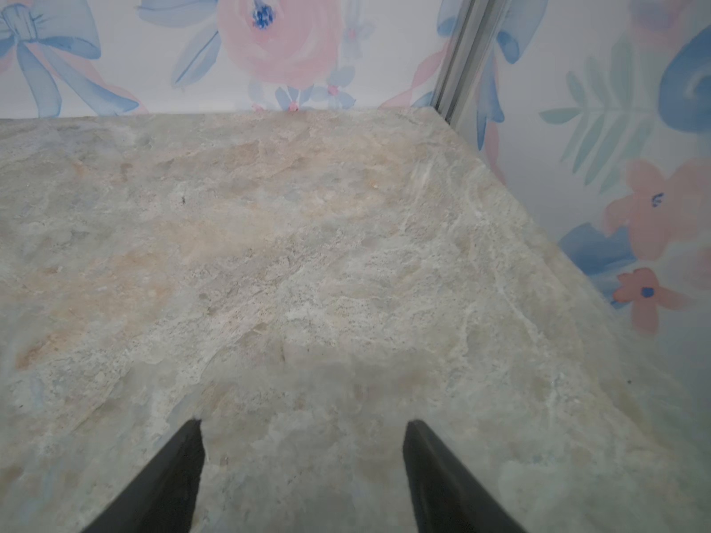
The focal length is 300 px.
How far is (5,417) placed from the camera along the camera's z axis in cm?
12.8

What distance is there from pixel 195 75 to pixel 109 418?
36.8 centimetres

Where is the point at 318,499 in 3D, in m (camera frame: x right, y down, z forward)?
(-0.018, 0.102, 0.139)

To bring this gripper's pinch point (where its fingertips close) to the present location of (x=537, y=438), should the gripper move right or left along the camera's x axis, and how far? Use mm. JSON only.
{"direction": "right", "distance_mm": 110}

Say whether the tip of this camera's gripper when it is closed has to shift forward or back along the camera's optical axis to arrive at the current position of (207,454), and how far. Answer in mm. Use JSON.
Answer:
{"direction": "forward", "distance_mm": 45}

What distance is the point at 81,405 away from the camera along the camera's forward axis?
139 millimetres

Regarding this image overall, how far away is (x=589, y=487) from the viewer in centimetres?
16.8

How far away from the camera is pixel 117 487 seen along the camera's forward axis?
0.405ft

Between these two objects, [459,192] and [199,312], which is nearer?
[199,312]

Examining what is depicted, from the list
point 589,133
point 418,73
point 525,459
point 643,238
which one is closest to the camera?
point 525,459

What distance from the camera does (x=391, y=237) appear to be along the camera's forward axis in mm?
259

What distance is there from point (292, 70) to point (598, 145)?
0.34 m

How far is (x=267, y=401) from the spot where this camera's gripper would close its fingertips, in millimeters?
78

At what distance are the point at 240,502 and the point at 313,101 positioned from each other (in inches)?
16.61

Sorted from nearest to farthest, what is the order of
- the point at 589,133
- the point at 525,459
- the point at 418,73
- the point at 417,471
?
the point at 417,471 < the point at 525,459 < the point at 589,133 < the point at 418,73

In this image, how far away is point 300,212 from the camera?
26.2 centimetres

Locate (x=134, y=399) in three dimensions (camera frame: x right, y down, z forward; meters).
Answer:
(-0.121, 0.068, 0.147)

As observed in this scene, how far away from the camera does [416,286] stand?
23.0 centimetres

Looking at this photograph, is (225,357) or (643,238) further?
(643,238)

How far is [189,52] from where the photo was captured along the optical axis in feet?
1.07

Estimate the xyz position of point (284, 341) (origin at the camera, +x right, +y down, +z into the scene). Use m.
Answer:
(-0.046, 0.044, 0.184)

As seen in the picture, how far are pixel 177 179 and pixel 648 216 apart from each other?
407mm

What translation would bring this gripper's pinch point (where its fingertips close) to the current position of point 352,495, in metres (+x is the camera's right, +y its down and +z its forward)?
(0.012, 0.051, 0.049)

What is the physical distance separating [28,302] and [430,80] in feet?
1.65

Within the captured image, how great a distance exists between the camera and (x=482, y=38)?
407 mm

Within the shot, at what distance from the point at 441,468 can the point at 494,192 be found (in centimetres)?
29.5

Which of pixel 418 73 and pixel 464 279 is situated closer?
pixel 464 279
